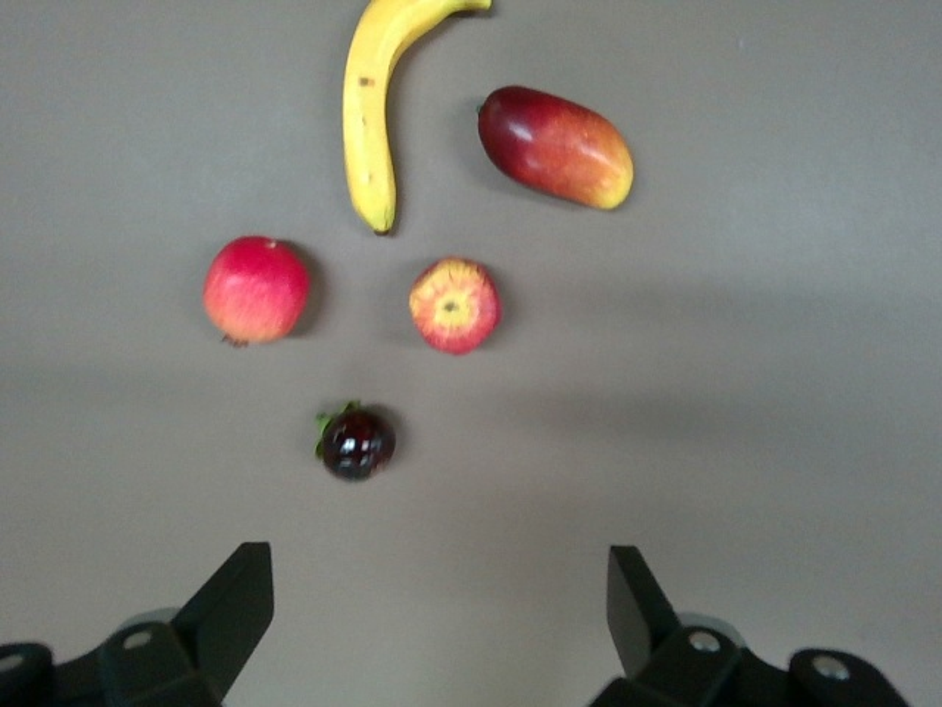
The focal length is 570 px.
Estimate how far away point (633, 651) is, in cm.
12.7
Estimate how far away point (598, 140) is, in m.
0.40
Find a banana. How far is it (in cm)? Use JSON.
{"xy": [390, 25], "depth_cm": 39.7}
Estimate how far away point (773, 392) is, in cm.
48.1
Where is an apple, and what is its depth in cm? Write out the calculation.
Pixel: (452, 298)
Edges: (429, 266), (481, 343)
Apparent size = √((481 - 429)² + (343 - 266)²) = 93 px
Real size ≈ 6.7 cm
Distance = focal length × real size / apparent size = 570 × 6.7 / 93 = 41.1 cm
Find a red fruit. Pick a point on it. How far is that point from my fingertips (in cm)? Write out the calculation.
Where the fingertips would meet: pixel (439, 575), depth ≈ 16.4 cm
Red fruit: pixel (256, 286), depth ≈ 40.5 cm
Ahead = object depth - fingertip depth = 40.5 - 16.4 = 24.1 cm
Right of the fingertips ≈ -14.5 cm
Down from the fingertips ≈ -11.4 cm
Straight-line distance = √(ahead² + right² + down²) = √(24.1² + (-14.5)² + (-11.4)²) = 30.3 cm
